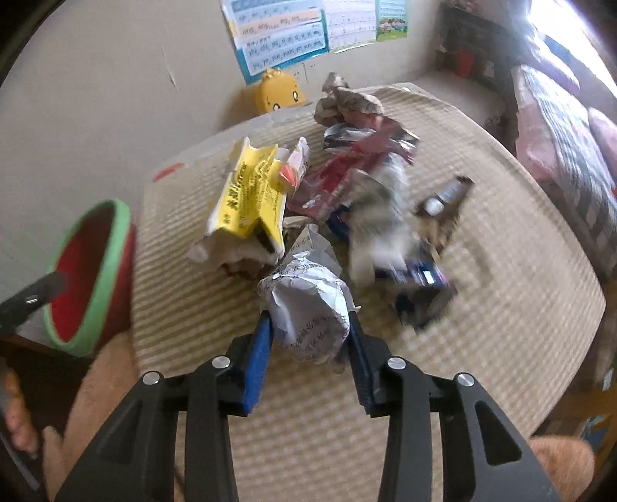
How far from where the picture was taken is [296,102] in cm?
62.6

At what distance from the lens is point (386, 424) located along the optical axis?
13.7 cm

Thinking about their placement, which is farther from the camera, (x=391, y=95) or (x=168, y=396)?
(x=391, y=95)

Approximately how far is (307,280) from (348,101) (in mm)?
234

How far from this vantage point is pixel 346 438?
0.136m

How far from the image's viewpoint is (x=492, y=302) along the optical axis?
0.163 m

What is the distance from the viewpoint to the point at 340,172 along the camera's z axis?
0.204 m

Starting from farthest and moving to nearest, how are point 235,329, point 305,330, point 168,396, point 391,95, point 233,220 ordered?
point 391,95
point 235,329
point 233,220
point 305,330
point 168,396

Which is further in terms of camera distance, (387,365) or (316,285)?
(316,285)

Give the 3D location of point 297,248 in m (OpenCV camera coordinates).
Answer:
(-0.008, -0.007, 0.144)

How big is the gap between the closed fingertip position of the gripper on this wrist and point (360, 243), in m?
0.056

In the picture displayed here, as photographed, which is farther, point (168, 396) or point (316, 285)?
point (316, 285)

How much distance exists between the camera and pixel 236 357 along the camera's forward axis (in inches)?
3.15

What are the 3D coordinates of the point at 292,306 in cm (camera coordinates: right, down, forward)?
(-0.8, 2.1, 10.8)

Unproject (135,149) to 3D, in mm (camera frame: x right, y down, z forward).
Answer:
(-423, -269, 413)

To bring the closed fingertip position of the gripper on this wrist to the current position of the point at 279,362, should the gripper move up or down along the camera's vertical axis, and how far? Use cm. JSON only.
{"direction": "down", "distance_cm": 4.2}

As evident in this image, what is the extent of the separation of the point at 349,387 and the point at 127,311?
26.2 cm

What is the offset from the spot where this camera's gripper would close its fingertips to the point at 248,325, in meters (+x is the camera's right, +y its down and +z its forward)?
(-0.051, 0.017, 0.055)

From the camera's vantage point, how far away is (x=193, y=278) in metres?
0.208

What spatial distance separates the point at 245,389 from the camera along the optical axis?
0.068 meters

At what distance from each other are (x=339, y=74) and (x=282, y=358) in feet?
3.445

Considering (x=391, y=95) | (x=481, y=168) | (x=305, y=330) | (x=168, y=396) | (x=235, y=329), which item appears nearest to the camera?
(x=168, y=396)

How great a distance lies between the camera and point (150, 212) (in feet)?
0.856

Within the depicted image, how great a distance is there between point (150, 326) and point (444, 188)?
11.69 inches

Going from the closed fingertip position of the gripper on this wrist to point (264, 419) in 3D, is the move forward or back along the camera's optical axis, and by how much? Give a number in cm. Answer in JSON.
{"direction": "forward", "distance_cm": 2.0}

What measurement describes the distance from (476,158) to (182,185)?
1.303 feet

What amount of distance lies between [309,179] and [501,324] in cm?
22.7
